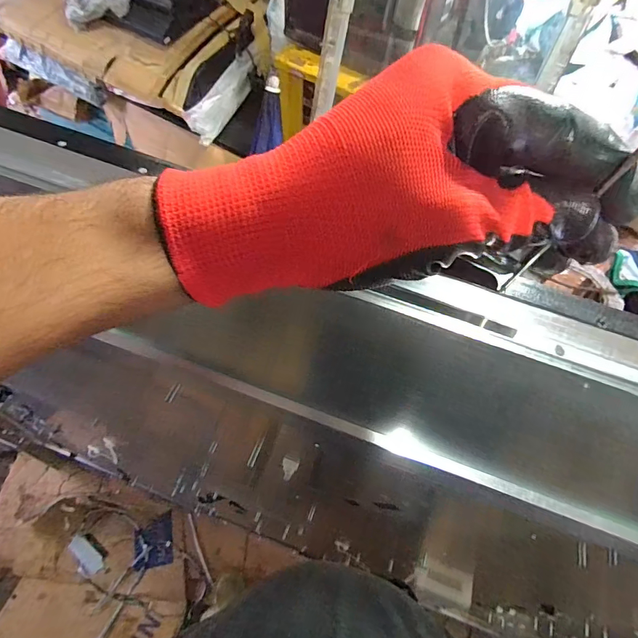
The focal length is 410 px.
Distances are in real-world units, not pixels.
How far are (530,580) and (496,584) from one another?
3.96 inches

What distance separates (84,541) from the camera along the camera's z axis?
1242 mm

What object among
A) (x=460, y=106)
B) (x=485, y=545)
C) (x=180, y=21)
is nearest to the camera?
(x=460, y=106)

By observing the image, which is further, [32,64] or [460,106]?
[32,64]

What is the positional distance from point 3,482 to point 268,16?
1.607 meters

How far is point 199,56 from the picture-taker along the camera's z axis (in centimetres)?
115.5

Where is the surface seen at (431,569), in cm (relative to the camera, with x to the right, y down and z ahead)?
(37.1, 82.7, 135.2)

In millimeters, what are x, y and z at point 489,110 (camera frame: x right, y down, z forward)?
(56, -68, 134)

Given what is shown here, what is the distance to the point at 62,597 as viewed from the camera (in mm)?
1177

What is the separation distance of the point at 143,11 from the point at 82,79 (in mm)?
266

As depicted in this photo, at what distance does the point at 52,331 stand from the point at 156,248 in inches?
1.91

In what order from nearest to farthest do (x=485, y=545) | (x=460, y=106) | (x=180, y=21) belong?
(x=460, y=106), (x=180, y=21), (x=485, y=545)

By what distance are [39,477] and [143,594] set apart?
49.1 centimetres

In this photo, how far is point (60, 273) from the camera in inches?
5.44

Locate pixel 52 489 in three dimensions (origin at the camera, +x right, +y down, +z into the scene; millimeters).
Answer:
(-833, 535, 1283)

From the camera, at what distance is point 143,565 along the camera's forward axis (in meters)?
1.241

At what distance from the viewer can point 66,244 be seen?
0.137 metres

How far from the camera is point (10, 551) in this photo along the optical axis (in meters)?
1.199

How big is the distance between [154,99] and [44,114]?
563 millimetres

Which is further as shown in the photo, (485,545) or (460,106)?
(485,545)

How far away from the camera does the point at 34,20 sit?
1.209m

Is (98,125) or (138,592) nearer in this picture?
(138,592)

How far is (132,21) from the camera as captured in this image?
118.7 cm
